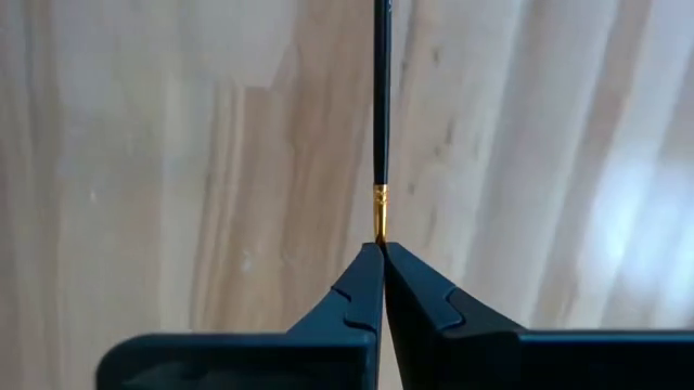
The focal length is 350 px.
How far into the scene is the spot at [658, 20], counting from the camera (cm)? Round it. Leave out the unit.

15

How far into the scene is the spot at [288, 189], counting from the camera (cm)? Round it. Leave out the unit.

15

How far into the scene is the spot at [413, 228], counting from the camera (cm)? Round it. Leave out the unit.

16

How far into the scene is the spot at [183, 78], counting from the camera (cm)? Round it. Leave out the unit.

13

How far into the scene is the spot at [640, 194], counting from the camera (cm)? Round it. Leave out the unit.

17

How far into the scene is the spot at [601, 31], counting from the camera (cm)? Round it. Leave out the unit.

15

